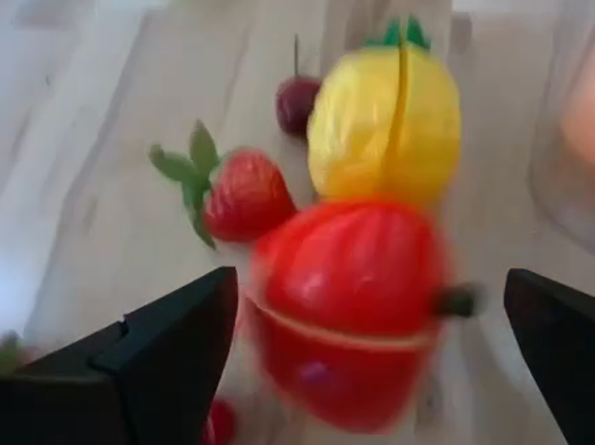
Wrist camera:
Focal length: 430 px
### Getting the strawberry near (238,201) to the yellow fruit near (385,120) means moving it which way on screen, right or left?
Right.

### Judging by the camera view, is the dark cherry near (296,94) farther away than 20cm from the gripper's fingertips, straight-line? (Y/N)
N.

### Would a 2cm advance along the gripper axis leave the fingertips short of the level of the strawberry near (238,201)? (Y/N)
Y.

